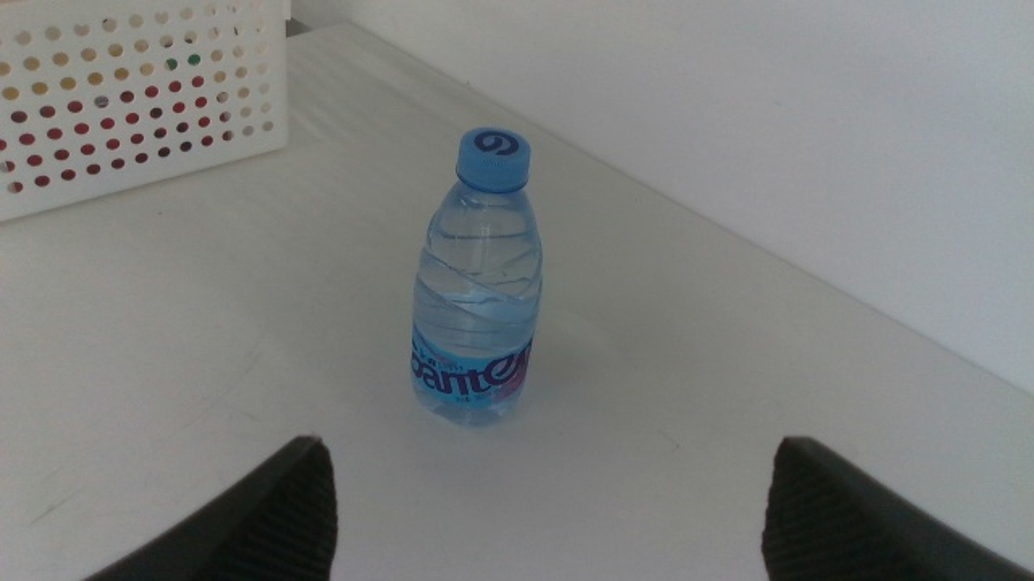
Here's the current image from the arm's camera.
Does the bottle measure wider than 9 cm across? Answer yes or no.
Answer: No.
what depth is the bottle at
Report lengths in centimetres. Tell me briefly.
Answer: Looks like 33.4 cm.
